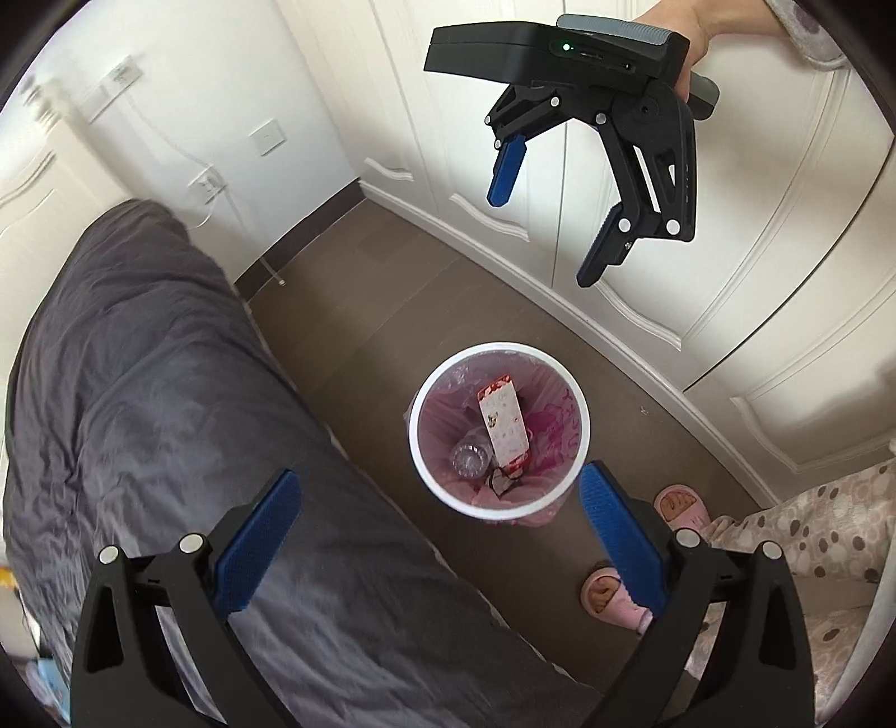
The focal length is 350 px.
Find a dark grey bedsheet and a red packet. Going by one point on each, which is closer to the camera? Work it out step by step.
Dark grey bedsheet: at (150, 413), depth ~ 32.3 cm
Red packet: at (499, 402), depth ~ 53.9 cm
Comparison: 32.3 < 53.9
Closer to the camera: dark grey bedsheet
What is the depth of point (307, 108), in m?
0.679
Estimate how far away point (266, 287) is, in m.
1.005
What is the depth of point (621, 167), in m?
0.114
